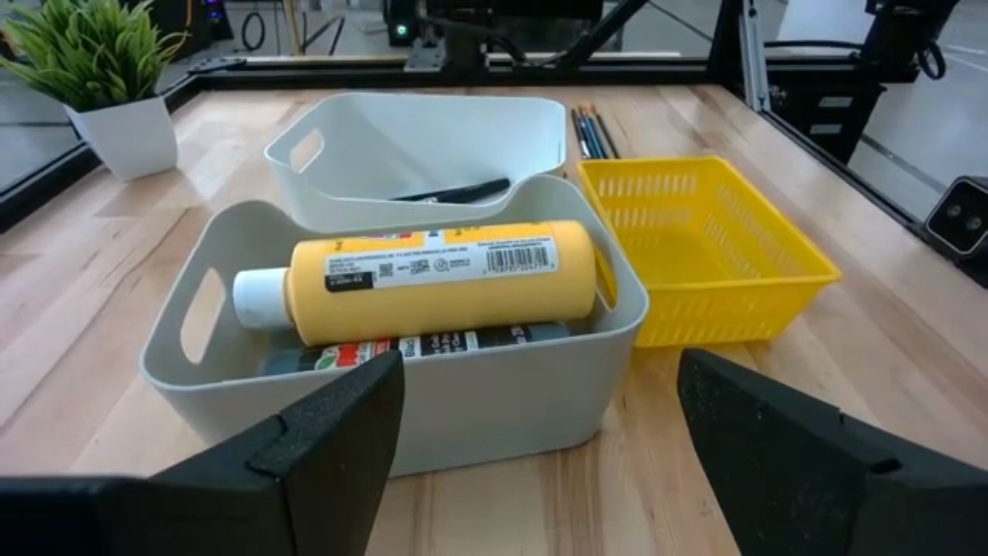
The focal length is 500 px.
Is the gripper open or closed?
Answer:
The gripper is open.
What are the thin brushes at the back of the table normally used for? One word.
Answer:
Painting
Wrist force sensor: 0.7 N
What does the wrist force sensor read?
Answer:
It reads 0.7 N.
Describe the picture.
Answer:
A robot gripper faces a wooden table holding plastic baskets, bottles, brushes and a potted plant.
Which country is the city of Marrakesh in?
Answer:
Marrakesh is in Morocco.
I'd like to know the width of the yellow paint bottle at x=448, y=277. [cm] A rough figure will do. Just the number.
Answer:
5
